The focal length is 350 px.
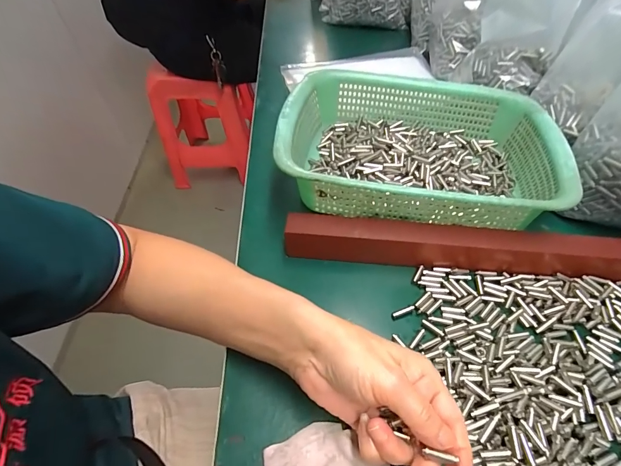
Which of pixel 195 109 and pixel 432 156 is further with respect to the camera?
pixel 195 109

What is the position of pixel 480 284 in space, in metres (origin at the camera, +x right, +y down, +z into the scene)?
(0.163, 0.049, 0.322)

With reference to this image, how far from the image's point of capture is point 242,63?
116.6cm

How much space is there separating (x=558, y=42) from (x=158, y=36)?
1116 mm

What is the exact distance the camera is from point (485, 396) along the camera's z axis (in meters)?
0.248

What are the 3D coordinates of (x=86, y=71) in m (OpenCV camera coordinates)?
(-0.739, -0.540, 1.285)

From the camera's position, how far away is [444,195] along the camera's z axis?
301 mm

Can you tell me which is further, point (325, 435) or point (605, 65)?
point (605, 65)

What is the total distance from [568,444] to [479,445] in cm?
6.2

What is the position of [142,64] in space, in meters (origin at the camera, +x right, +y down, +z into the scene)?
(-0.538, -0.550, 1.232)

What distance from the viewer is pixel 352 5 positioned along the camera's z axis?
72.7 cm

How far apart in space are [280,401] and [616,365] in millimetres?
272

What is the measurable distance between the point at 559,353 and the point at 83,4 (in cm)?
139.3

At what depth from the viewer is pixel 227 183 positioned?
1.579 m

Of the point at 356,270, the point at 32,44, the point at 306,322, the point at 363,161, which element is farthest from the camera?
the point at 32,44

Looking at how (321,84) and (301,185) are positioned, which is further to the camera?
(321,84)

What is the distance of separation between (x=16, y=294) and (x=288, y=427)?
184 millimetres

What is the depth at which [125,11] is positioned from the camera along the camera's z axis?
44.52 inches

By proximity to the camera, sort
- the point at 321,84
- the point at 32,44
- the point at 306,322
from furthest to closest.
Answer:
the point at 32,44 → the point at 321,84 → the point at 306,322

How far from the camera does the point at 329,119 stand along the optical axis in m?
0.480

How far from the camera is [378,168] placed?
1.248 ft

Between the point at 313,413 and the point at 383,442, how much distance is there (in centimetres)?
6.8

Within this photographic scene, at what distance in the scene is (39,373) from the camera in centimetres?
25.0
